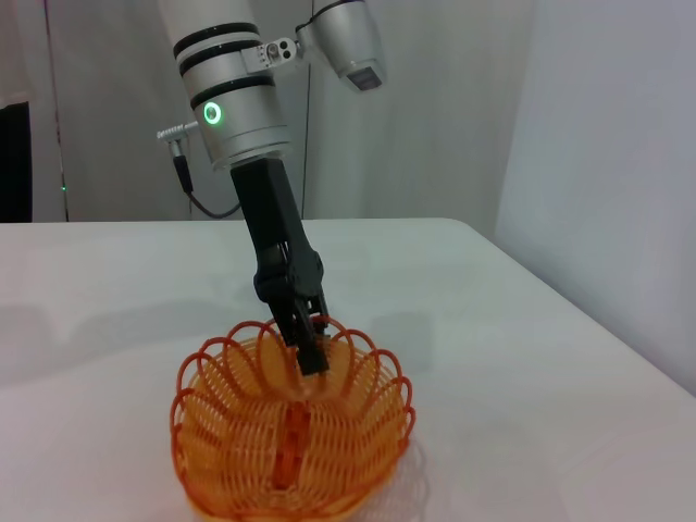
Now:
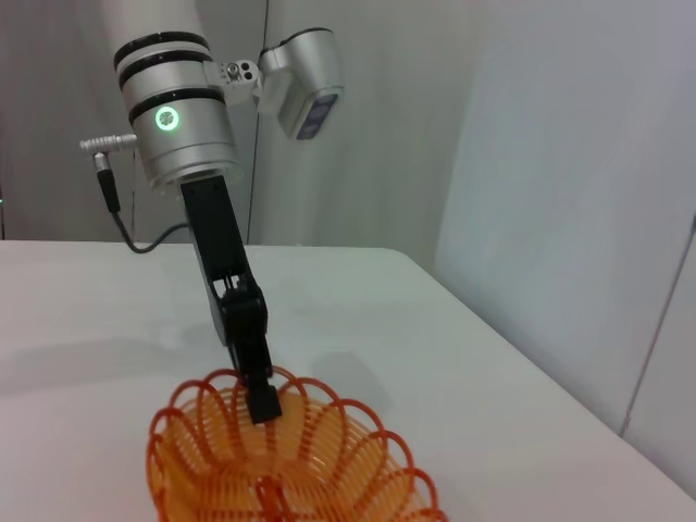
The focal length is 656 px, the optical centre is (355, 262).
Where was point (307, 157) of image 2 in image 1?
[360, 127]
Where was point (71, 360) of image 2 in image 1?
[136, 334]
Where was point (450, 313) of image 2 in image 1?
[515, 280]
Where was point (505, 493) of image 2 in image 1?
[582, 464]
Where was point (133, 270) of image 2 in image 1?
[192, 244]
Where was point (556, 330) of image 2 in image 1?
[630, 294]
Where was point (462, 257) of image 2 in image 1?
[526, 222]
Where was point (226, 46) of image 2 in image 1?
[275, 18]
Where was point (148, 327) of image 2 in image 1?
[209, 300]
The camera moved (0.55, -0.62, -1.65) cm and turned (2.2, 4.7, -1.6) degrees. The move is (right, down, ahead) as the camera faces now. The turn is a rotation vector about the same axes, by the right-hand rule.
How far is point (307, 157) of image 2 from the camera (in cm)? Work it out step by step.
Same point in image 1: (360, 127)
Lens distortion: small
With the camera's turn undone = (360, 127) rotated by (-2.2, -4.7, 1.6) degrees = (310, 152)
Disparity in y = 152 - 157 = -5 px, too small to triangulate
Estimated depth: about 140.1 cm
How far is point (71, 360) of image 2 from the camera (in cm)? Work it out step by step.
Same point in image 1: (136, 334)
Lens distortion: small
With the camera's turn undone = (136, 334) rotated by (-2.2, -4.7, 1.6) degrees = (71, 355)
Disparity in y = 355 - 360 = -5 px, too small to triangulate
Estimated depth: about 53.2 cm
